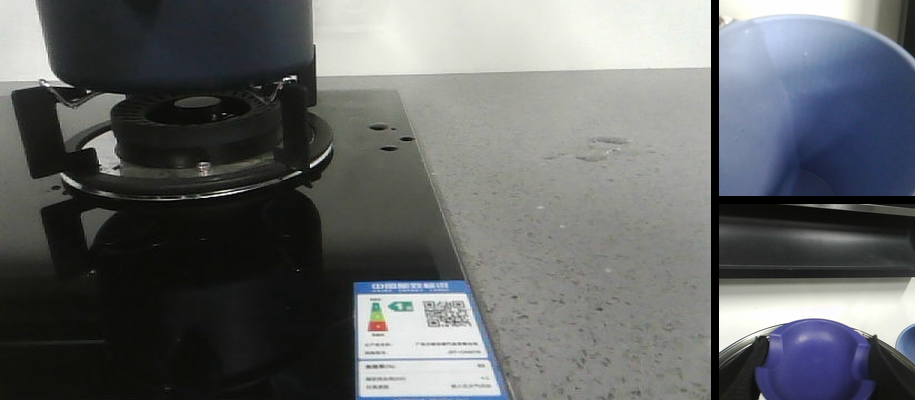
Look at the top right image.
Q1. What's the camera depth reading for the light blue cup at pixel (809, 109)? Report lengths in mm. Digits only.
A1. 130

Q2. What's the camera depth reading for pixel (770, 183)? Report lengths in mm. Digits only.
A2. 127

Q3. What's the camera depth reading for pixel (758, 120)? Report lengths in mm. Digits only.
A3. 115

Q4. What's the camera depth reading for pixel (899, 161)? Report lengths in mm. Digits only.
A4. 83

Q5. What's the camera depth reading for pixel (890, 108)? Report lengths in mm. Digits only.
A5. 94

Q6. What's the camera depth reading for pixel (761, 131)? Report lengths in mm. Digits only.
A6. 117

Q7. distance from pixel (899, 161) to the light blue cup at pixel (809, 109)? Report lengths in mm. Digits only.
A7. 59

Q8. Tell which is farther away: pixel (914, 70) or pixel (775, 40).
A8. pixel (775, 40)

